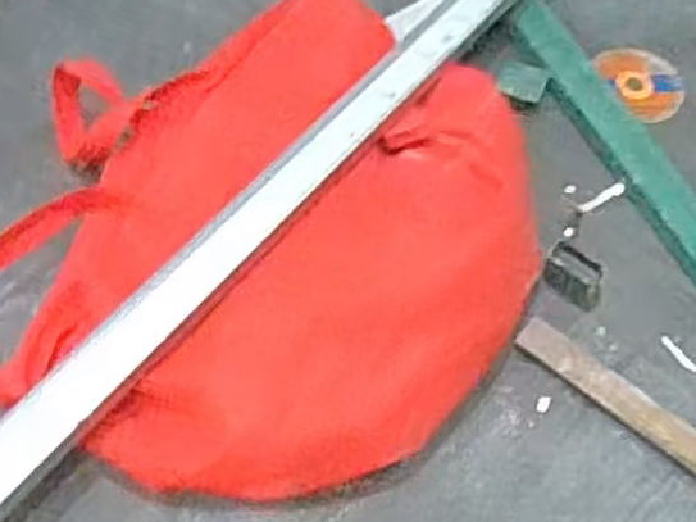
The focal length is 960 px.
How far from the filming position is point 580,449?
635mm

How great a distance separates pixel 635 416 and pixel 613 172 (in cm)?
21.0

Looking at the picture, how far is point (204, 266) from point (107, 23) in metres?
0.31

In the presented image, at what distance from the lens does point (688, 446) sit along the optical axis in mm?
621

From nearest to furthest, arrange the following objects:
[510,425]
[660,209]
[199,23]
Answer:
[510,425], [660,209], [199,23]

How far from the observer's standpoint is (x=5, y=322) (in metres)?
0.68

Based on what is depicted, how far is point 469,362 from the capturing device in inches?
23.38

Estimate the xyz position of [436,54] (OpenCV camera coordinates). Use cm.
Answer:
(6.8, -15.9, 73.1)

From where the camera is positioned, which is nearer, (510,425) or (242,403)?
(242,403)

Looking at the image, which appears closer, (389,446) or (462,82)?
(389,446)

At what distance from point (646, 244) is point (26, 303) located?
1.491 ft

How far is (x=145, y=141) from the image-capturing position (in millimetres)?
704

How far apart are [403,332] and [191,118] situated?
0.24 m

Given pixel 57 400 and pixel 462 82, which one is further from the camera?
pixel 462 82

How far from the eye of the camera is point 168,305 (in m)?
0.60

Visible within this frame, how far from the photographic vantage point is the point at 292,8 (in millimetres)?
755

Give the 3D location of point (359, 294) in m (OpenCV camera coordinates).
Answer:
(0.007, 0.021, 0.595)

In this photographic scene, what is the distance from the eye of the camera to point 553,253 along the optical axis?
689mm

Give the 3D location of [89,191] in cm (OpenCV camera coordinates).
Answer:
(-18.6, -5.0, 69.3)

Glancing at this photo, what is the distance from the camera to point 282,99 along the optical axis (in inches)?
28.82

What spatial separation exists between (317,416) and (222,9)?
426 mm

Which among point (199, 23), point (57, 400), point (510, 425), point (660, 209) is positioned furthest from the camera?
point (199, 23)

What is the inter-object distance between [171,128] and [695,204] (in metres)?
0.40
